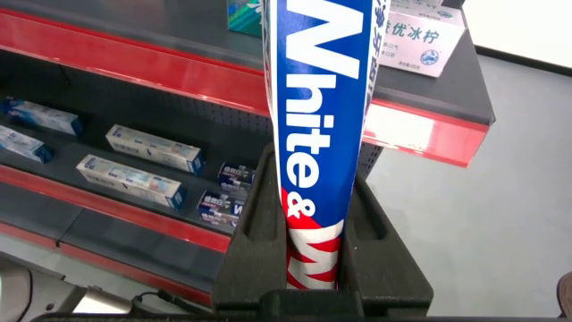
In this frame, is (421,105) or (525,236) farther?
(525,236)

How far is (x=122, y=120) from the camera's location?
0.850 metres

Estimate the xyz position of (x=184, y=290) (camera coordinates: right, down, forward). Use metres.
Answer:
(-0.329, 0.424, 0.955)

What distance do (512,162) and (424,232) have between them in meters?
0.736

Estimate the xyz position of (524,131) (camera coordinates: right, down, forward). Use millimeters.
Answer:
(1417, -177, 1719)

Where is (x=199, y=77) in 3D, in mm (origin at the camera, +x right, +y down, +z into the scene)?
(-83, -82, 286)

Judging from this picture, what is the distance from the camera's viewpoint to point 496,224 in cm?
134.6

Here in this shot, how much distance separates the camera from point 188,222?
27.72 inches

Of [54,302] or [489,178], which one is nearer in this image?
[54,302]

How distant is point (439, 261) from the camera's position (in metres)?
1.223

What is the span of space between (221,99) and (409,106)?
0.177 m

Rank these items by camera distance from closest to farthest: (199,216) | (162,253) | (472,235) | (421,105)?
(421,105) < (199,216) < (162,253) < (472,235)

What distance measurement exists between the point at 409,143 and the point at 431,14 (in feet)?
0.382

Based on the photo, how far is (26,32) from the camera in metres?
0.299

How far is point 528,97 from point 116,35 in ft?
8.059

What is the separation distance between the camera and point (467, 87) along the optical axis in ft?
0.922

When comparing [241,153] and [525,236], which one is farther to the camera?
[525,236]

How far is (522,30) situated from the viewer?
2.239 m

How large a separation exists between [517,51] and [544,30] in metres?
0.197

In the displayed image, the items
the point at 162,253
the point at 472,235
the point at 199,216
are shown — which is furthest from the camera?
the point at 472,235

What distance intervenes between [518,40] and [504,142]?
1227mm

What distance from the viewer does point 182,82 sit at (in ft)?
0.961

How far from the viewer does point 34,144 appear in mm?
735
